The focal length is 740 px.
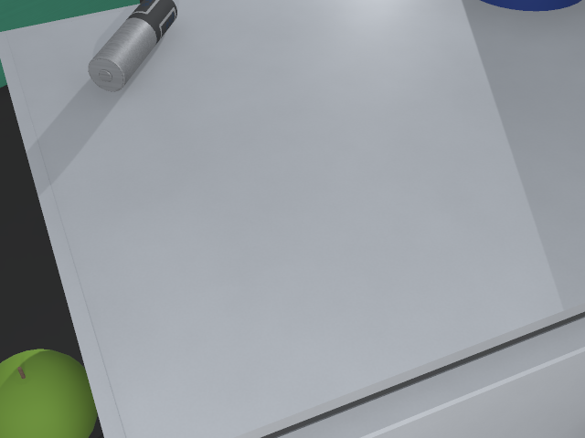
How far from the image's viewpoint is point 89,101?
1.119 ft

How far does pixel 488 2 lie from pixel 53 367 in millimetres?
354

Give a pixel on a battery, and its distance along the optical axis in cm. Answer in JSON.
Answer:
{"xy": [132, 44], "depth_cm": 34.7}

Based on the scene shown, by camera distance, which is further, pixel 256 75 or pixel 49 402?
pixel 49 402

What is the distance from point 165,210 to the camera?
0.944ft

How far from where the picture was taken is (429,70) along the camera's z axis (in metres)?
0.357

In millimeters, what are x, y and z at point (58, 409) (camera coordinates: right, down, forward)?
(-151, 123, 480)

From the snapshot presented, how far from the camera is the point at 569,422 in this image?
0.286m

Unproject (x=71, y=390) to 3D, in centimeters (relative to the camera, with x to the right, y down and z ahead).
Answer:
(-14.5, 11.3, 49.1)

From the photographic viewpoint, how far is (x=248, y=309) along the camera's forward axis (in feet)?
0.825

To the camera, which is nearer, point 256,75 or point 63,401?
point 256,75

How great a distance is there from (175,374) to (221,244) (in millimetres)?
58

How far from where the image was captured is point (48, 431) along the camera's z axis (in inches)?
18.75

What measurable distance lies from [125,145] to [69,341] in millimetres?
1301

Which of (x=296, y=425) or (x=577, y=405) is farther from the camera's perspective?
(x=296, y=425)

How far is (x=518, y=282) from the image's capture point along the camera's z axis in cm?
25.9

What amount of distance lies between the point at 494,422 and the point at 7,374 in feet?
1.139

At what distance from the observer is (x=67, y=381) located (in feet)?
1.612
